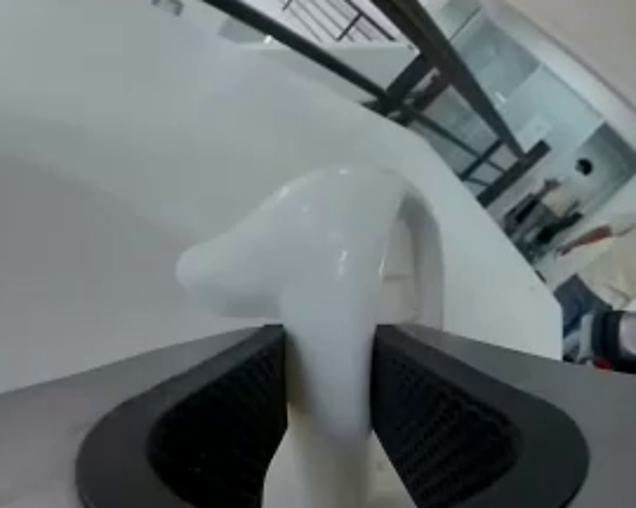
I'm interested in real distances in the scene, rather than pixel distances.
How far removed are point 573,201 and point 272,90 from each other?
6.704m

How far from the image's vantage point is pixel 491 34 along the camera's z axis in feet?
17.300

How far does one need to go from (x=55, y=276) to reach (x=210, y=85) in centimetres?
27.9

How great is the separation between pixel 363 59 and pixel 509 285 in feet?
9.631

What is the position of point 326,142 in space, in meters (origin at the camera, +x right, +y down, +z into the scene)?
(0.012, -0.154, 0.475)

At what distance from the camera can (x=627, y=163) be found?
468.9 centimetres

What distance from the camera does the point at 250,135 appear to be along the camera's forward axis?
0.341 meters

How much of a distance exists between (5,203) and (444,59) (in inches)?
44.89

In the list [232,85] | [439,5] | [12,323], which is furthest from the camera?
[439,5]

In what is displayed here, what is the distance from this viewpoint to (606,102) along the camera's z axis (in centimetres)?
425.0

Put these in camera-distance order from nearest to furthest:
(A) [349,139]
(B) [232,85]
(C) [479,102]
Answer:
(B) [232,85]
(A) [349,139]
(C) [479,102]

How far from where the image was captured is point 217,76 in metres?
0.370

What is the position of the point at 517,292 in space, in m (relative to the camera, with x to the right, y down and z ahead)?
(0.396, 0.093, 0.680)

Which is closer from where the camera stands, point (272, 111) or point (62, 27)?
point (62, 27)

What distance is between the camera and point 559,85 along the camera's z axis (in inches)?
191.47

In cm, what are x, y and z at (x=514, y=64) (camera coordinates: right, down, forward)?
(356.3, -319.4, 519.9)

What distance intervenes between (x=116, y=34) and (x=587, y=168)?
6934mm

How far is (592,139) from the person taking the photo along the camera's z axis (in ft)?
16.241

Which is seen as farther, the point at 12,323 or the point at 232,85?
the point at 232,85

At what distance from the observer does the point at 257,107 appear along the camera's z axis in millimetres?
394

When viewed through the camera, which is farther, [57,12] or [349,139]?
[349,139]

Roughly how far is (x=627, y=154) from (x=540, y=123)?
1.596 meters

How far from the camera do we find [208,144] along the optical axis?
28.1 cm
